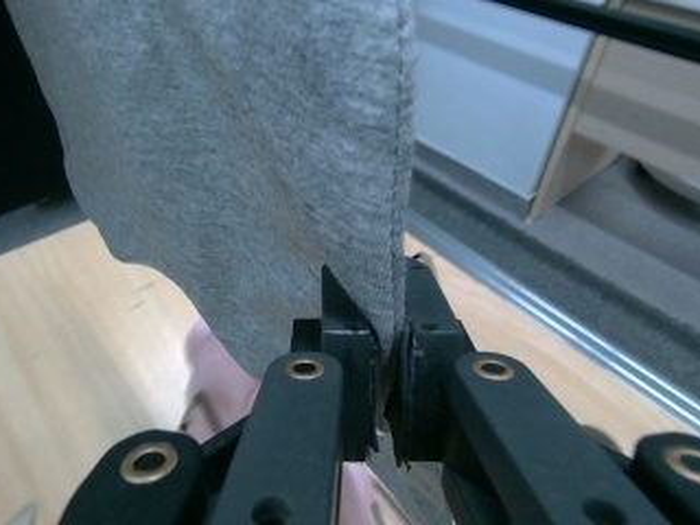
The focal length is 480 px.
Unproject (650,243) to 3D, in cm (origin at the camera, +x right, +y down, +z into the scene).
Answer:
(92.4, -5.8, 149.0)

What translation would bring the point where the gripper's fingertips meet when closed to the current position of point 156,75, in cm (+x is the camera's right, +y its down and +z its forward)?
(-5.7, -5.7, 1.4)

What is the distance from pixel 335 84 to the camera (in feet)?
0.231

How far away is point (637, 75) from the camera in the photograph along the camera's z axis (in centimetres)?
116.0

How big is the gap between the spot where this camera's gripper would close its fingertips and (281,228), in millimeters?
28

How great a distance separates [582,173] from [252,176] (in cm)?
174.5

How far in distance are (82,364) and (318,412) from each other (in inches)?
17.32

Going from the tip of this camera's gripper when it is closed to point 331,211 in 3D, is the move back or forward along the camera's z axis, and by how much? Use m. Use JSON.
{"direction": "back", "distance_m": 0.030}

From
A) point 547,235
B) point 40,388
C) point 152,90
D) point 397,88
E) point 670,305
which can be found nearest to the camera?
point 397,88

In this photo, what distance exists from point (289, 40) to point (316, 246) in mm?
40

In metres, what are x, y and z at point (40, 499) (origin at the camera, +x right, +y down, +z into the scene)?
(-0.227, 0.174, 0.337)

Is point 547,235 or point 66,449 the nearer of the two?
point 66,449

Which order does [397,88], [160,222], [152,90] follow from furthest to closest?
[160,222], [152,90], [397,88]

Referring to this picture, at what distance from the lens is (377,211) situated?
0.077 meters

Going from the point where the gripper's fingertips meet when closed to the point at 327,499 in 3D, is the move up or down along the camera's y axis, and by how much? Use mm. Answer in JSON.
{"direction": "down", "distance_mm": 18}

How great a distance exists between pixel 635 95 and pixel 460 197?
0.583 meters

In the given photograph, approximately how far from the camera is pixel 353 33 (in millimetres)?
66

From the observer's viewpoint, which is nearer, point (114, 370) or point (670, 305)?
point (114, 370)

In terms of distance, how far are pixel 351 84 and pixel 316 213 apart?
0.97 inches

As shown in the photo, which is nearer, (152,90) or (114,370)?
(152,90)

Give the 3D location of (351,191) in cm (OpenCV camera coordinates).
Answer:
(0.0, -1.2, 7.8)

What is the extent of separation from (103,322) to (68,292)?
65 millimetres

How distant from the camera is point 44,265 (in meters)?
0.513

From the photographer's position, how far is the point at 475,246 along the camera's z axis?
145.4cm

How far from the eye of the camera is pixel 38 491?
34.3 centimetres

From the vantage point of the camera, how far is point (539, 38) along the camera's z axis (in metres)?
1.258

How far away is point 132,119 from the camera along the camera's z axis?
0.508 ft
